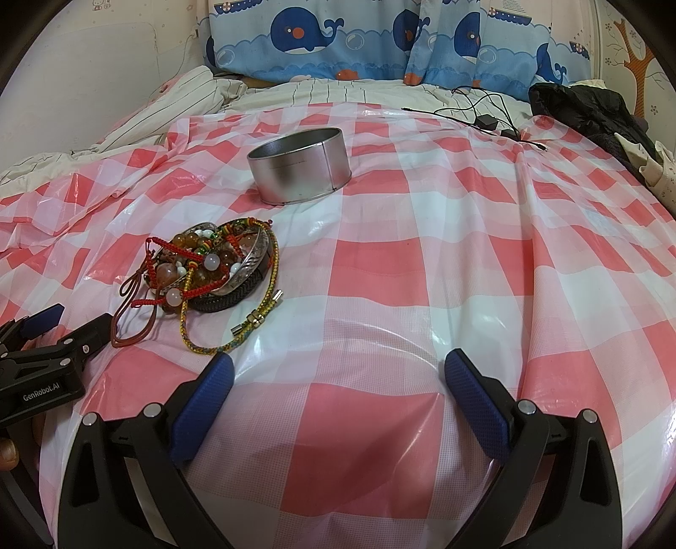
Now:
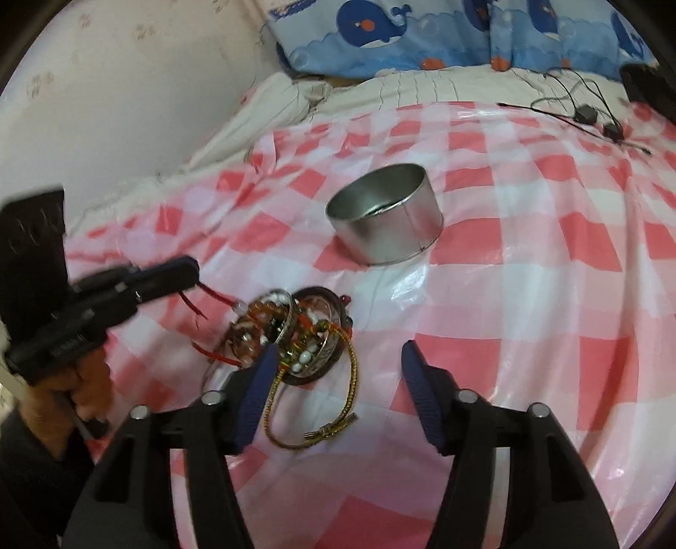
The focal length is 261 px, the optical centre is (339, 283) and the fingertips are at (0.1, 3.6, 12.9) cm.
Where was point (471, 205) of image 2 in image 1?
[376, 164]
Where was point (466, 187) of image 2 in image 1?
[371, 153]
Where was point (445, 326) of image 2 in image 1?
[364, 234]
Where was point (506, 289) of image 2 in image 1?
[415, 207]
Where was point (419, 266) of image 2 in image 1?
[332, 198]
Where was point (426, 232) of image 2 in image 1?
[337, 178]
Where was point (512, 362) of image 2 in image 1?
[434, 252]
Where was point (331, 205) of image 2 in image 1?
[250, 155]
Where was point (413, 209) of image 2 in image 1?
[329, 153]
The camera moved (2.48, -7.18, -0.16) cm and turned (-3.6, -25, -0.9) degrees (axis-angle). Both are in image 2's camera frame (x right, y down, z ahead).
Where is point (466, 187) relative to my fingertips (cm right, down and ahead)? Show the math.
Same point in image 1: (371, 153)
Lens distortion: significant, but it mostly cancels in the depth
Corrected for the turn = (371, 153) rotated by (3.6, 25, 0.9) degrees = (509, 108)
Shift in y = 108 - 187 = -79 px
Pixels from centre = 108 - 283 = -175 px
Depth = (focal length * move down - pixels from centre * move ahead) / shift = (261 * (-7.18) - (-175) * (-0.16)) / (-79) = (-1873.98 - 28) / (-79) = -1901.98 / (-79) = 24.1 cm
Right of the camera: about 13.6 cm
Down from the camera: about -10.3 cm
Offset = (right, down, depth) - fingertips = (13.6, -10.3, 24.1) - (0.1, 3.6, 12.9) = (13.5, -13.9, 11.2) cm
Would the fingertips close on that exact spot? no
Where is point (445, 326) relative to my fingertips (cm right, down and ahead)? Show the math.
Same point in image 1: (364, 234)
Lens distortion: small
Corrected for the turn = (364, 234) rotated by (3.6, 25, 0.9) degrees = (495, 209)
Shift in y = 209 - 326 = -117 px
Pixels from centre = 209 - 283 = -74 px
Depth = (focal length * move down - pixels from centre * move ahead) / shift = (261 * (-7.18) - (-74) * (-0.16)) / (-117) = (-1873.98 - 11.84) / (-117) = -1885.82 / (-117) = 16.1 cm
Right of the camera: about 7.1 cm
Down from the camera: about 2.8 cm
Offset = (right, down, depth) - fingertips = (7.1, 2.8, 16.1) - (0.1, 3.6, 12.9) = (7.0, -0.8, 3.2) cm
Would the fingertips close on that exact spot? no
